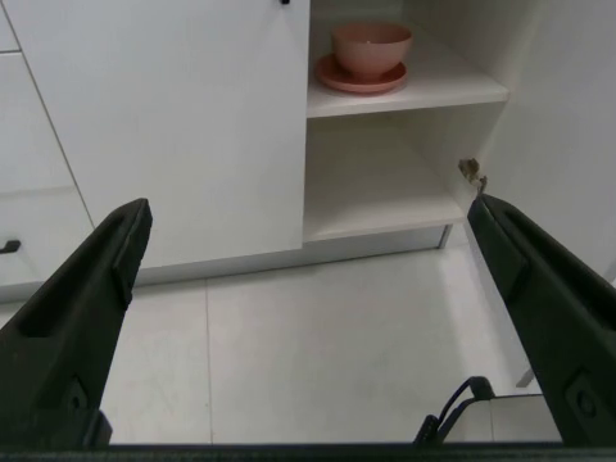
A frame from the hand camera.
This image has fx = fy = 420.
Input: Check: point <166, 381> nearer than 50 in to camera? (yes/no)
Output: yes
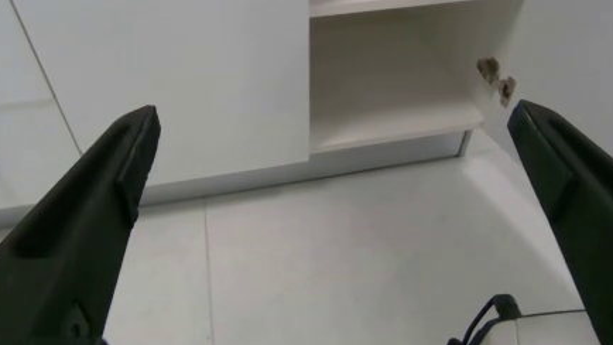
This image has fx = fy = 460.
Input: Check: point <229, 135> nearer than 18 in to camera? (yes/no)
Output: no
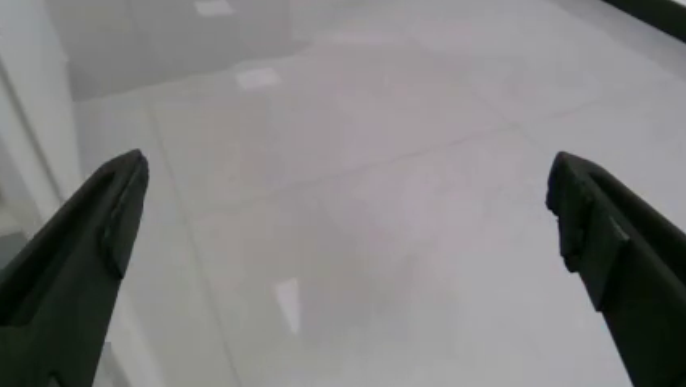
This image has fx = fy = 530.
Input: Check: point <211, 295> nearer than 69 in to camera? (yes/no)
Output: yes
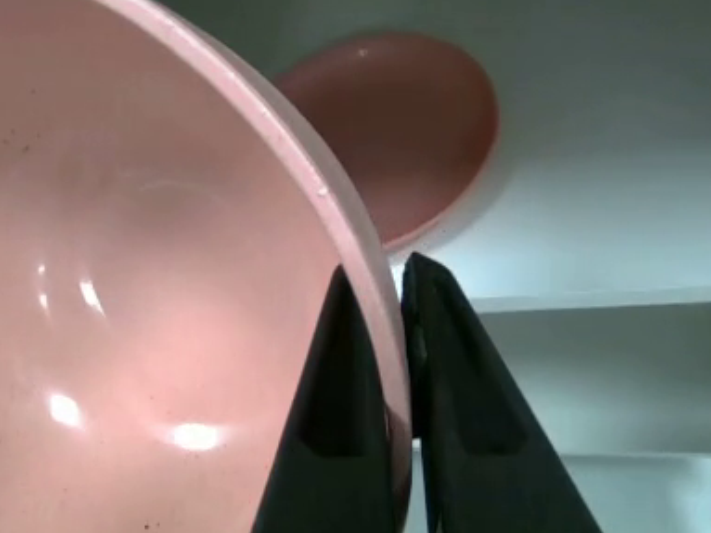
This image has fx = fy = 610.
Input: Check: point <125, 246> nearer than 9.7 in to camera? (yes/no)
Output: yes
